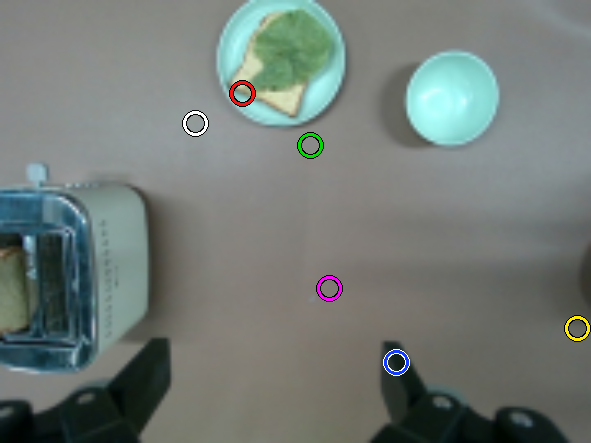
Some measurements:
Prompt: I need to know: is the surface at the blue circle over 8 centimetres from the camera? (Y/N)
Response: Y

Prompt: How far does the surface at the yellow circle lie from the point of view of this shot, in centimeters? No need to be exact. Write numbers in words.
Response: sixty-two centimetres

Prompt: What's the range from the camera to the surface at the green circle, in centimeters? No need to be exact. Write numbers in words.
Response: fifty-nine centimetres

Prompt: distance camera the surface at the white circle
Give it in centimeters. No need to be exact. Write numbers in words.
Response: fifty-nine centimetres

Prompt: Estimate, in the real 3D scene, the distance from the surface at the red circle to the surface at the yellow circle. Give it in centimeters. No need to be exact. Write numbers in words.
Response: seventy centimetres

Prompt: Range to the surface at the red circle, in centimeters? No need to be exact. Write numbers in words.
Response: fifty-seven centimetres

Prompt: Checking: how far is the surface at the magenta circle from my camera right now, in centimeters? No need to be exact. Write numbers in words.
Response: sixty-three centimetres

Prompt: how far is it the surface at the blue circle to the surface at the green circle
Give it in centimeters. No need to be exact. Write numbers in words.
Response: fifty centimetres

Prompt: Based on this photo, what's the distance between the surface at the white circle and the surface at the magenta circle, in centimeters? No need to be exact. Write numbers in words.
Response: thirty-six centimetres

